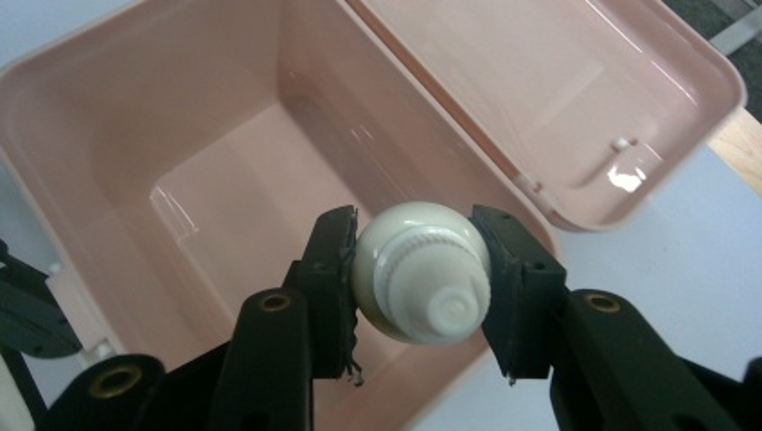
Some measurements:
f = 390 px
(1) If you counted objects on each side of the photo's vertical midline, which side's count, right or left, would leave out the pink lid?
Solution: left
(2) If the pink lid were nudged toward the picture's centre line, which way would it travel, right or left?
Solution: left
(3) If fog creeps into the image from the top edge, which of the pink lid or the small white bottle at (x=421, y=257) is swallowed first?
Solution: the pink lid
